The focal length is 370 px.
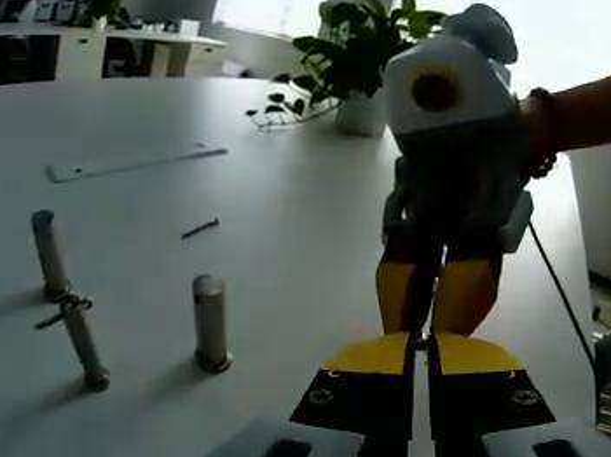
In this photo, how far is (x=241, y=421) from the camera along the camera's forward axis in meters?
0.200

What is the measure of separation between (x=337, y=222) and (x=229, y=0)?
4.142 meters

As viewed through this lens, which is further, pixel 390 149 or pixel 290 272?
pixel 390 149

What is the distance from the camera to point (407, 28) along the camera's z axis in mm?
751

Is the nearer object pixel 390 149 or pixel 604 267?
pixel 390 149

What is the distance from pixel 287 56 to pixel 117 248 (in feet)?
10.858

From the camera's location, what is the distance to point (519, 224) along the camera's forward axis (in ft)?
0.526

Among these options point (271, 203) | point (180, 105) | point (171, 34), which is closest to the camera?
point (271, 203)

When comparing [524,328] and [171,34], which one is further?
[171,34]

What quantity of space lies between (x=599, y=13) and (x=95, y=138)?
2.645 m

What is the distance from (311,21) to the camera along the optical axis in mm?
2966

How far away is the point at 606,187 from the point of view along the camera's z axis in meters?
1.740

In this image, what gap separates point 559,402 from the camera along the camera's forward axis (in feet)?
0.721

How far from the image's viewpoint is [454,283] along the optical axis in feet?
0.497

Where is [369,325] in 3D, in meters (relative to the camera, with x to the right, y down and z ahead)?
(0.049, 0.080, 0.296)

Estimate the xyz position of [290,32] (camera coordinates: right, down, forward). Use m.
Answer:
(-0.226, -1.806, 3.141)

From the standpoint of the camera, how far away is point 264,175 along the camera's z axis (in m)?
0.537

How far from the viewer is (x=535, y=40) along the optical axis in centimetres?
182.0

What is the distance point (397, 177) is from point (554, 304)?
28.0 centimetres

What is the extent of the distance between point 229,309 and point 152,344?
2.82 inches

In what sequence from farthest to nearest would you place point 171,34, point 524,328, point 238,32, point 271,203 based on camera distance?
1. point 238,32
2. point 171,34
3. point 271,203
4. point 524,328

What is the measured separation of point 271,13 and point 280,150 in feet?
10.759

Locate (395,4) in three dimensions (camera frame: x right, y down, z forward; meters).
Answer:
(0.590, -1.656, 2.319)
